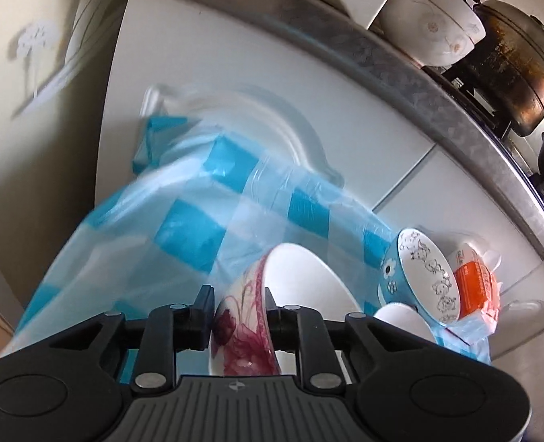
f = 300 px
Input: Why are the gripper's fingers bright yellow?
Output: They aren't yellow; the gripper's fingers are black.
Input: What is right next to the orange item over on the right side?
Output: A white cup-like dish with a small printed pattern is next to it.
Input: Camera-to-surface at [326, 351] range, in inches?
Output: approx. 2.9 inches
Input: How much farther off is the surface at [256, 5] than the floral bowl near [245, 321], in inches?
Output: approx. 4.2 inches
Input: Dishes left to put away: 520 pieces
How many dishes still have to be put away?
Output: 520 pieces
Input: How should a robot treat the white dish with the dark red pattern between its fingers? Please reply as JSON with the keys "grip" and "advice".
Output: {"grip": "gentle but firm", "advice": "Move it slowly and keep it from knocking against the other dishes, since it may chip or break."}
